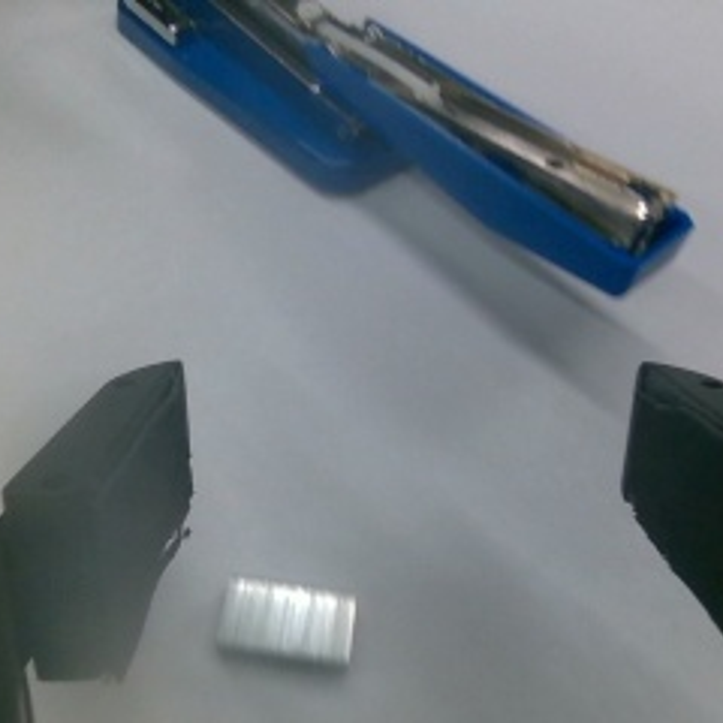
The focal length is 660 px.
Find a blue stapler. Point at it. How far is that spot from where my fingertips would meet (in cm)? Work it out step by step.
Where the fingertips would meet: at (400, 399), depth ~ 11.2 cm
Blue stapler: at (350, 103), depth ~ 18.3 cm
Ahead = object depth - fingertip depth = 18.3 - 11.2 = 7.1 cm
Right of the fingertips ~ -0.8 cm
Down from the fingertips ~ -7.8 cm
Distance = sqrt(ahead**2 + right**2 + down**2) = sqrt(7.1**2 + (-0.8)**2 + (-7.8)**2) = 10.6 cm
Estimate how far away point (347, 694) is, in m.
0.12
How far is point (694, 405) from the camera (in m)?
0.08
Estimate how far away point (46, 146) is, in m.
0.20
